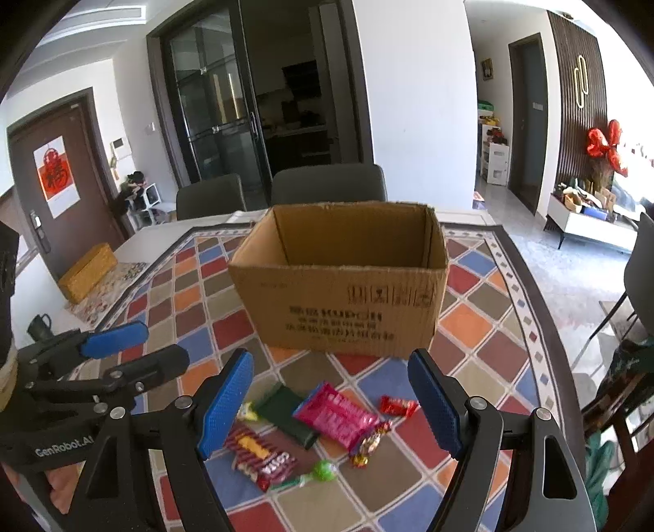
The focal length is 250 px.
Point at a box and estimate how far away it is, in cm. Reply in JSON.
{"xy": [339, 287], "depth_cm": 24.1}
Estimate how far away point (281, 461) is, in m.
0.212
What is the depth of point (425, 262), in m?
0.348
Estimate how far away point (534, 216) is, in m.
2.013
